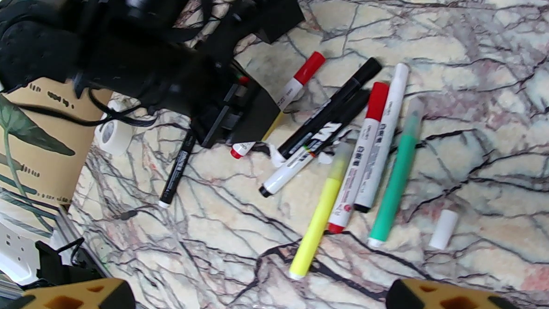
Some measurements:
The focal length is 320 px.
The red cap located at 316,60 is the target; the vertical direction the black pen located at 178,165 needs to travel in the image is up.
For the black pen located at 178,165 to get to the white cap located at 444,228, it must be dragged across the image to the right.
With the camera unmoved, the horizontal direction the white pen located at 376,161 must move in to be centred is left.
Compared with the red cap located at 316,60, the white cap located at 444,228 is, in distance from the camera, closer.
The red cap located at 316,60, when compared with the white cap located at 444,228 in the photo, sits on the left.
